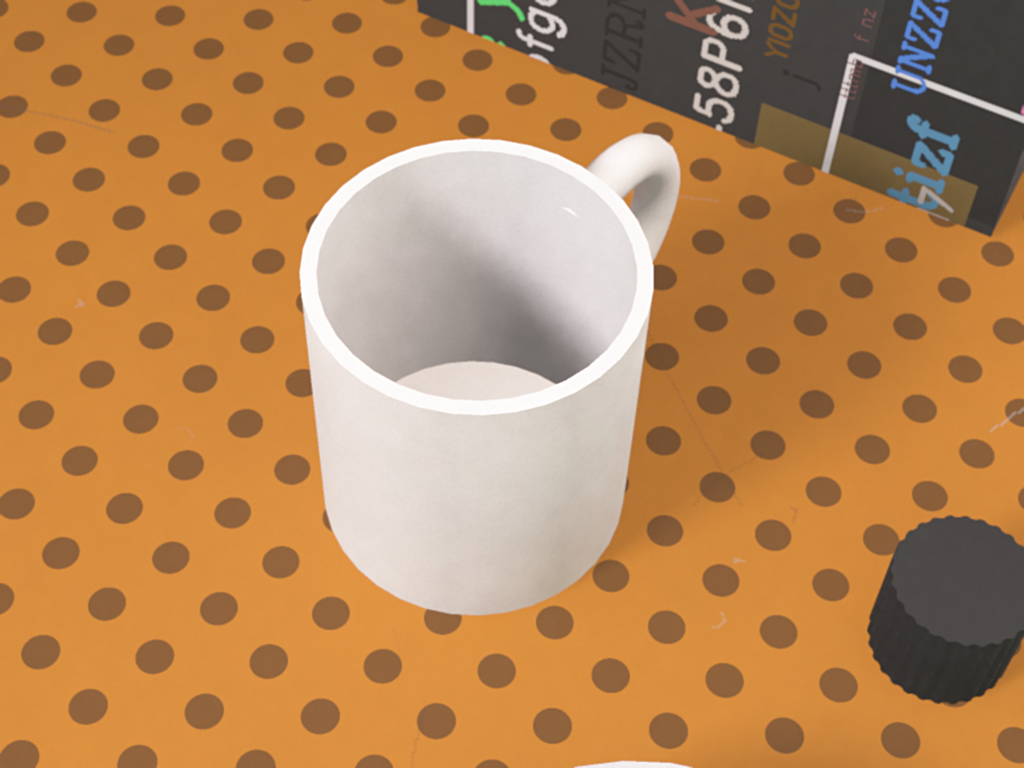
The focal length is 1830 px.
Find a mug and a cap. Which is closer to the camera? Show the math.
Mug: at (482, 321), depth ≈ 41.7 cm
Cap: at (949, 609), depth ≈ 36.9 cm
Depths: 36.9 < 41.7
Answer: cap
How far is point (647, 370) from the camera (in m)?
0.435
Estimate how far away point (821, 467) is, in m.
0.420
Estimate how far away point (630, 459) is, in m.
0.420
